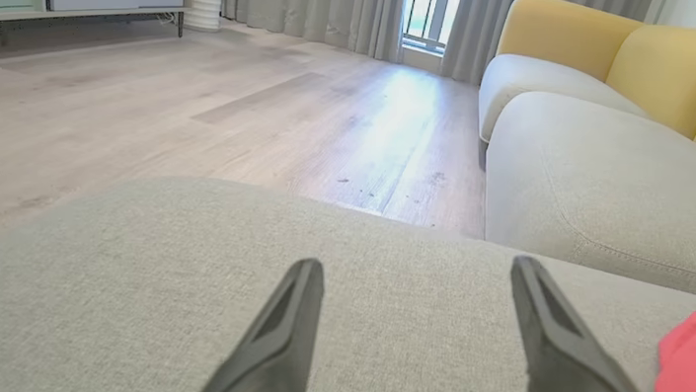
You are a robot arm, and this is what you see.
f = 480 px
What's the depth of the spot at pixel (x=669, y=364) in this frame?
A. 0.25 meters
B. 0.42 meters
C. 1.18 meters
D. 0.70 meters
=> A
distance from camera to the spot at pixel (x=56, y=67)?
A. 0.49 meters
B. 3.82 meters
C. 1.92 meters
D. 0.97 meters
=> C
How far from the camera would you say the spot at pixel (x=406, y=154) is?
A. 3.52 meters
B. 1.77 meters
=> B
